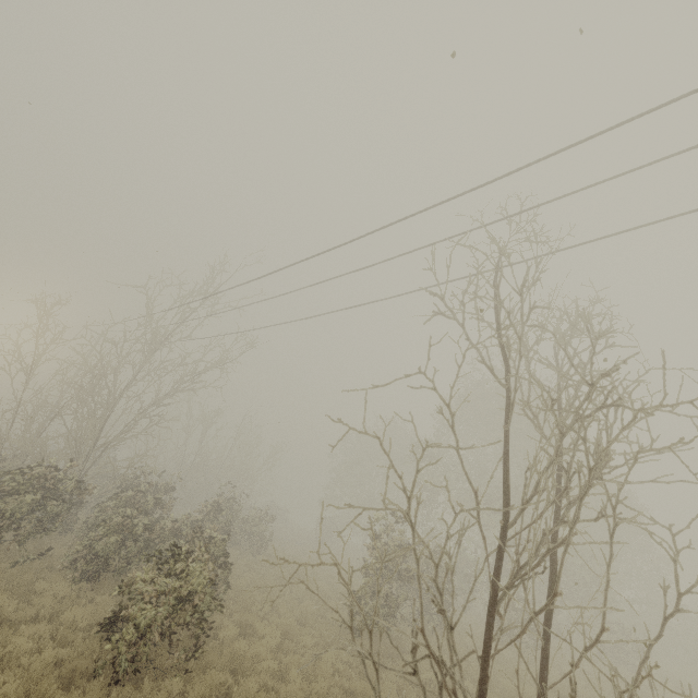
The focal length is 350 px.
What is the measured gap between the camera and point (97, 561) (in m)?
10.3

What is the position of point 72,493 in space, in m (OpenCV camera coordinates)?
(-9.48, 4.95, 11.96)

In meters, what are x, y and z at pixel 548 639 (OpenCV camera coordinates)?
(2.75, 4.01, 4.82)

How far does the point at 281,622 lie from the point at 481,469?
19.4 m

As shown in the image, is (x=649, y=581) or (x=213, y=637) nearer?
(x=213, y=637)

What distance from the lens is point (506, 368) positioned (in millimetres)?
6340

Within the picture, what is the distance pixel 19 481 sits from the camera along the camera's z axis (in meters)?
10.6

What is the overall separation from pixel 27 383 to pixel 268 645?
15.0m

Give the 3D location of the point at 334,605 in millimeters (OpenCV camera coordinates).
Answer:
(-651, 11350, 15422)

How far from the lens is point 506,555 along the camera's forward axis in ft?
74.1

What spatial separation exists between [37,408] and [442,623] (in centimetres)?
2090

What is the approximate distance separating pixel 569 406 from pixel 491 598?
4.60 m

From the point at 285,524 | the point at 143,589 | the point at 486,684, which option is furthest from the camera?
the point at 285,524

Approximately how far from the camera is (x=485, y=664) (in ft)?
13.8

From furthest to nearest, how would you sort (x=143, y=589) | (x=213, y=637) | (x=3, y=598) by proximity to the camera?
(x=213, y=637)
(x=3, y=598)
(x=143, y=589)

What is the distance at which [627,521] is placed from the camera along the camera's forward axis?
13.9 feet

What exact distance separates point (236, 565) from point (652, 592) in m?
30.0

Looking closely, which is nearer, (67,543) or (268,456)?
(67,543)

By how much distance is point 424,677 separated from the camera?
10.2 m

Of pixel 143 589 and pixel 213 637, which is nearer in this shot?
pixel 143 589

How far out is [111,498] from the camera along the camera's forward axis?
14.0m

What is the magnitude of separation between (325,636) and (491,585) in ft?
30.2

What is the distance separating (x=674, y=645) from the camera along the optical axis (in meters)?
25.1
